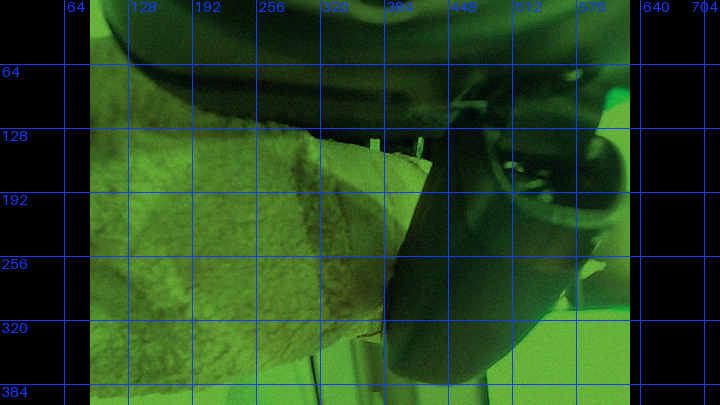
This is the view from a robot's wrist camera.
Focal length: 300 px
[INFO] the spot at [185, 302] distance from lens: 6.2cm.
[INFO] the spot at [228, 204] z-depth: 6.4cm.
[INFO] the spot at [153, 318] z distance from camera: 6.3cm.
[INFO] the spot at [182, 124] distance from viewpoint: 6.4cm.
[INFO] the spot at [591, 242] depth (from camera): 4.8cm.
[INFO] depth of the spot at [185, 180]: 6.3cm.
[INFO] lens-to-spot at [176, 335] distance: 6.4cm.
